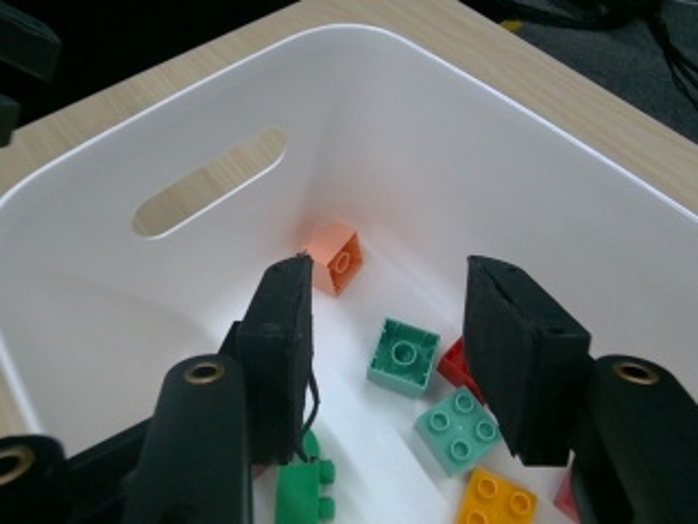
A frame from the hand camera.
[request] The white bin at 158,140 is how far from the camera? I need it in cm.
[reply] 18.8 centimeters
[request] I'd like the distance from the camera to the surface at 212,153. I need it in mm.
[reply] 211 millimeters
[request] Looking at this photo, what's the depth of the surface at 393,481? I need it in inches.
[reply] 9.5 inches
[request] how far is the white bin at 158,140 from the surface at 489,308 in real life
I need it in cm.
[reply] 15.5 centimeters
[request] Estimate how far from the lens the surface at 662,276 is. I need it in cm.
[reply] 16.9 centimeters
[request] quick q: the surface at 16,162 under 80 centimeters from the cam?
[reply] Yes
